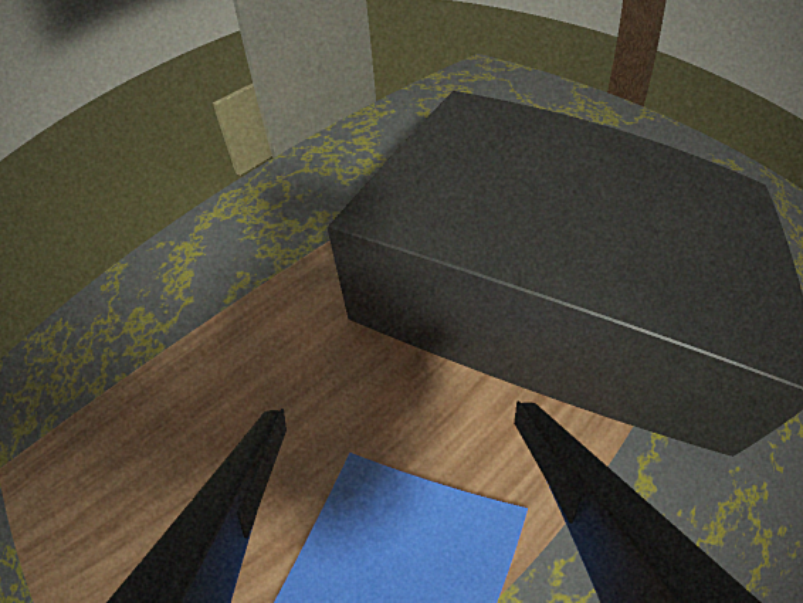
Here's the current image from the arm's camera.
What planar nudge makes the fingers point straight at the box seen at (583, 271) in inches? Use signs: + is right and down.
2.9, -1.1
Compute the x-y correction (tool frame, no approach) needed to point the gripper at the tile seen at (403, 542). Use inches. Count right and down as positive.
0.2, 3.3
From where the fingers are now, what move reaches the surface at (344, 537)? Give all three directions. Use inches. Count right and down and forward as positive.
-0.8, 3.3, 1.3
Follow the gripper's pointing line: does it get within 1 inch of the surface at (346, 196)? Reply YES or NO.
NO
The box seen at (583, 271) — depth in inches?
5.7
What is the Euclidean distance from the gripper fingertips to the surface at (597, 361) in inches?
3.9
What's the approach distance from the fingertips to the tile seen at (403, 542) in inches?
1.2
